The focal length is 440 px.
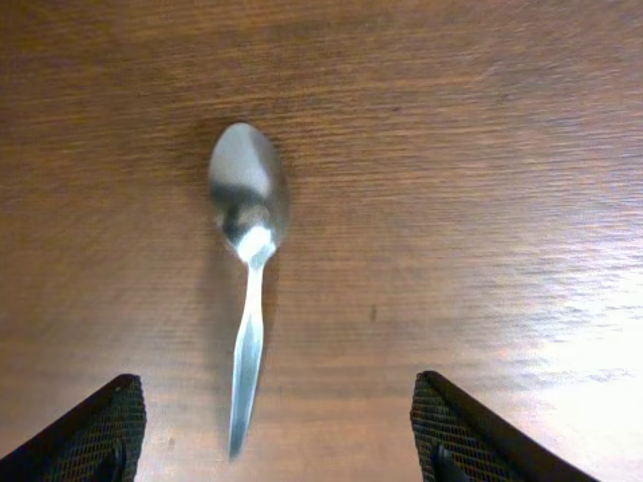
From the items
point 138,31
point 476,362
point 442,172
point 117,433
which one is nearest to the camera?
point 117,433

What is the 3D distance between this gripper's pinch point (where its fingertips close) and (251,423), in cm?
9.5

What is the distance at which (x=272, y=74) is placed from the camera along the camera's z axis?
0.13m

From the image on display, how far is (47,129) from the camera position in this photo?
0.13m

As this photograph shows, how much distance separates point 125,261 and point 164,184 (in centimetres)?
3.3

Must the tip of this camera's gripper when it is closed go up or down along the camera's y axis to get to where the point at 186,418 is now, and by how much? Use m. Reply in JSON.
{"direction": "down", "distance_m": 0.039}

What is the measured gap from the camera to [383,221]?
15.1 centimetres

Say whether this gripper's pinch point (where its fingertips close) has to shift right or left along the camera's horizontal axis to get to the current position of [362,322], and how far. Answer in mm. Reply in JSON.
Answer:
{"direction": "right", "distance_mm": 25}

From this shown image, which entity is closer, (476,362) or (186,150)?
(186,150)

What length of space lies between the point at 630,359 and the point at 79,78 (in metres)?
0.22

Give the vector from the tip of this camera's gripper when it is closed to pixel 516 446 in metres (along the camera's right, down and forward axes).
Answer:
(0.038, -0.005, -0.030)

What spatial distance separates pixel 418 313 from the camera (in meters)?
0.16

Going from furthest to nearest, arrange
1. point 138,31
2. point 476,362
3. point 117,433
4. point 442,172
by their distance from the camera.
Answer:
point 476,362
point 442,172
point 138,31
point 117,433

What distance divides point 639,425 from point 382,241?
13.6cm

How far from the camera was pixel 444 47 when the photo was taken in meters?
0.13

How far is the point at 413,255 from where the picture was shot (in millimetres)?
156

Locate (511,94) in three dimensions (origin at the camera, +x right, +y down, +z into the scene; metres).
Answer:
(0.058, -0.045, 0.140)

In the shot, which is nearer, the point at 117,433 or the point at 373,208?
the point at 117,433

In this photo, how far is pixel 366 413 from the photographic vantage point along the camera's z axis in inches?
7.03

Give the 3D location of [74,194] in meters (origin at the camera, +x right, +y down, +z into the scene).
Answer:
(-0.084, -0.016, 0.141)

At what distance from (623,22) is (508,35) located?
0.03 meters

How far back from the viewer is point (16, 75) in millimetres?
127

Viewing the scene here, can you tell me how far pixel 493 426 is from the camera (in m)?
0.07

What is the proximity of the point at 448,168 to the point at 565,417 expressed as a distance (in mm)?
118

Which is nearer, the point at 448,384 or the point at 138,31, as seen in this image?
the point at 448,384

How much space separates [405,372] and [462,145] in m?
0.09

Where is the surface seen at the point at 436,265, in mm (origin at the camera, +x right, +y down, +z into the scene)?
(40, 9, 158)
